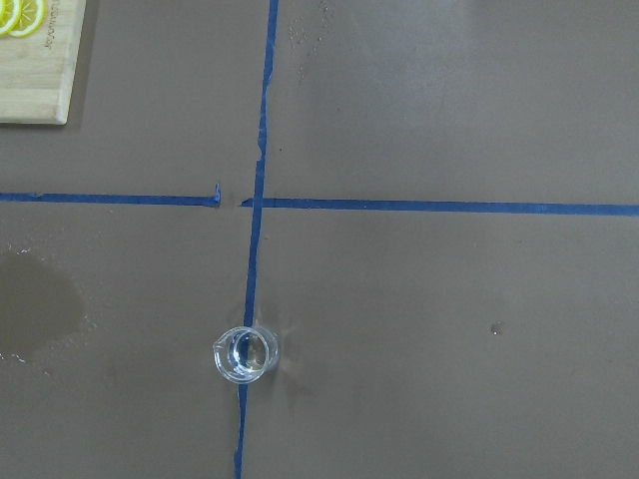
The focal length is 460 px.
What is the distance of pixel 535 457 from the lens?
41.7cm

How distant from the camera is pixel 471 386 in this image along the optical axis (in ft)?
1.419

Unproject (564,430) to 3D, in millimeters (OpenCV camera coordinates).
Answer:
(220, 174, 416)

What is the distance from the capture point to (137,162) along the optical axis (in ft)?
1.690

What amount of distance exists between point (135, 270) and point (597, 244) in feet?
1.525

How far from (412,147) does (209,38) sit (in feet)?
0.857

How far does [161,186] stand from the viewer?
507 millimetres

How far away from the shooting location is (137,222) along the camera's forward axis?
506 mm

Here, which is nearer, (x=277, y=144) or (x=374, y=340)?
(x=374, y=340)

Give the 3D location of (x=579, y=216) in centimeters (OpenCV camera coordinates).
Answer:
(24.4, -2.1, 43.5)

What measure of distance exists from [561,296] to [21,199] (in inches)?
23.15

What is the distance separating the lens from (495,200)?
17.68 inches

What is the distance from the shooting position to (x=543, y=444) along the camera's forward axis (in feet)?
1.368

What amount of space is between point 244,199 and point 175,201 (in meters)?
0.078

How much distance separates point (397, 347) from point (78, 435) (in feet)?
1.146

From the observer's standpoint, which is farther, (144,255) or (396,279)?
(144,255)

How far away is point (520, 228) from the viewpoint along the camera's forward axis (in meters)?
0.442

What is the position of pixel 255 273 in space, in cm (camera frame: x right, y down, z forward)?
(-6.8, 3.7, 47.9)

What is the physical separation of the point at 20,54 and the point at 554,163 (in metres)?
0.600

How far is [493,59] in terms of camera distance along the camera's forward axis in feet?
1.528
